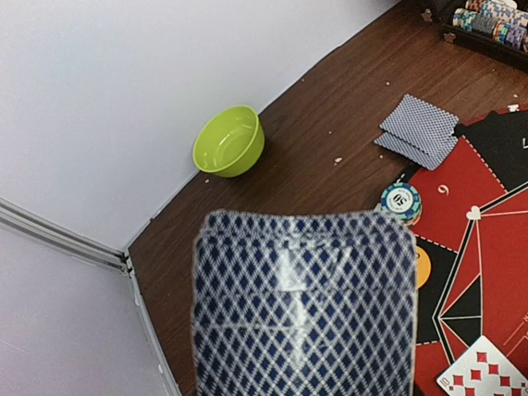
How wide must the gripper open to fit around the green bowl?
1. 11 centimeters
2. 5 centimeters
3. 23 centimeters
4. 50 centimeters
1
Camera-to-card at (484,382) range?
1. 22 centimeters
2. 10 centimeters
1
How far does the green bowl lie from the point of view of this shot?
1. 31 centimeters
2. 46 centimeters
2
